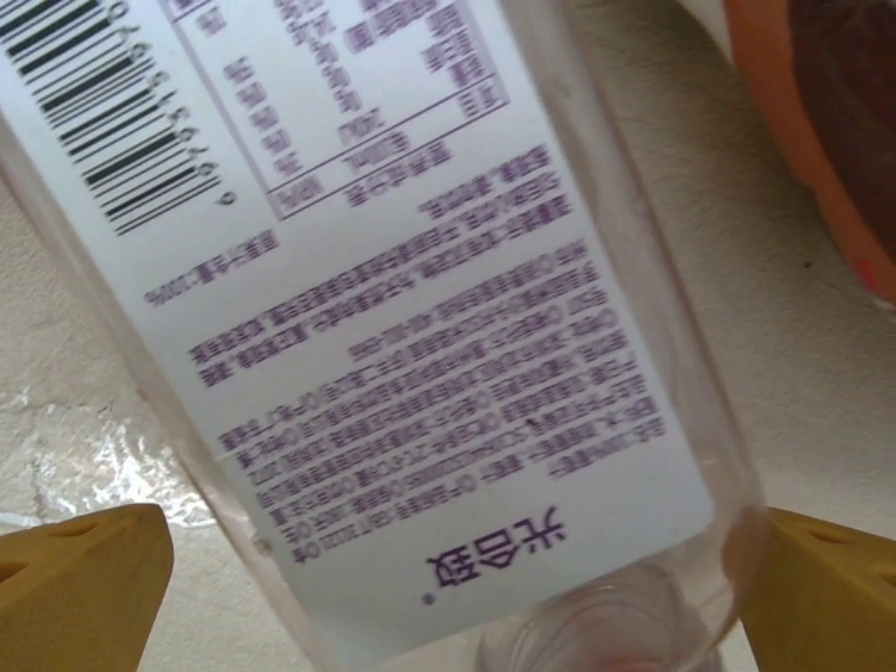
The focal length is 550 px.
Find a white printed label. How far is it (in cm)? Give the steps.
Position in the image: (322, 196)
Opposite edges: (153, 353), (571, 174)
Size in pixels = √((571 − 153)² + (353 − 174)²) = 455 px
True size ≈ 5.1 cm
Depth = focal length × true size ÷ size in pixels = 550 × 5.1 ÷ 455 = 6.2 cm
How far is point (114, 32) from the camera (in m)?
0.056
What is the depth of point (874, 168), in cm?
6.5
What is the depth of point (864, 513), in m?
0.112
